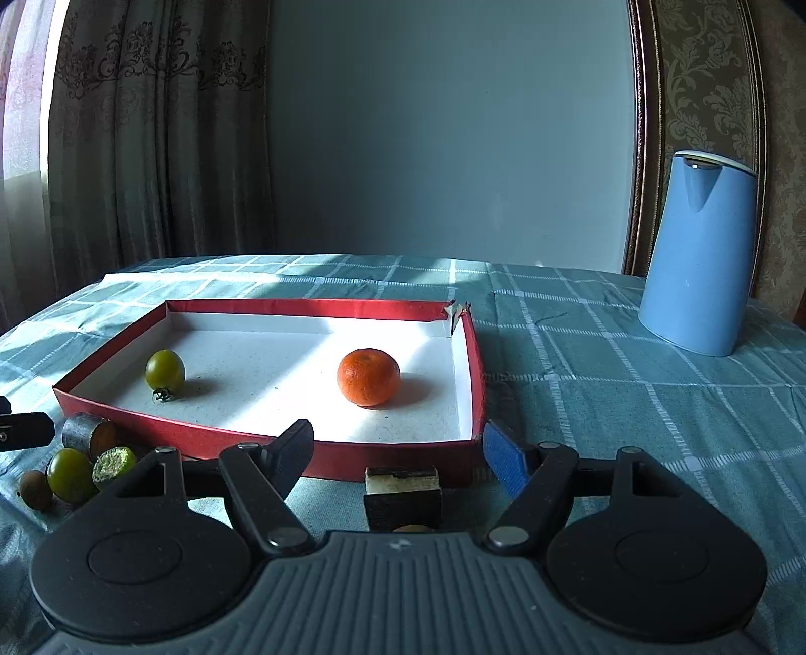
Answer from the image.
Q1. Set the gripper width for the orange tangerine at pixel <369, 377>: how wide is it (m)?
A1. 0.044 metres

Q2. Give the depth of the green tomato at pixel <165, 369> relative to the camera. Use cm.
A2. 25.0 centimetres

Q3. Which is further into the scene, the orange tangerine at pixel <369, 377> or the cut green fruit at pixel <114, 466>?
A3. the orange tangerine

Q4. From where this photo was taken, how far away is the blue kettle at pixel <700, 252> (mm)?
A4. 313 millimetres

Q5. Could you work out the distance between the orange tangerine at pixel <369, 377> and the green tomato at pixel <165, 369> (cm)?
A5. 16.0 centimetres

